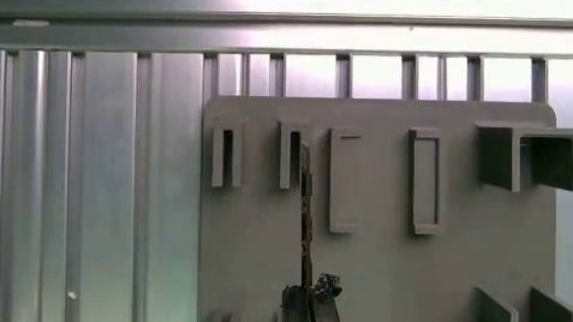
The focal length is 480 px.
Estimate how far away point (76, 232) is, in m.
0.28
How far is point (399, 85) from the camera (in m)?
0.28
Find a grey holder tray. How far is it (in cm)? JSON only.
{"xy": [434, 203], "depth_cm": 26.7}
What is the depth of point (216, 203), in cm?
27.7
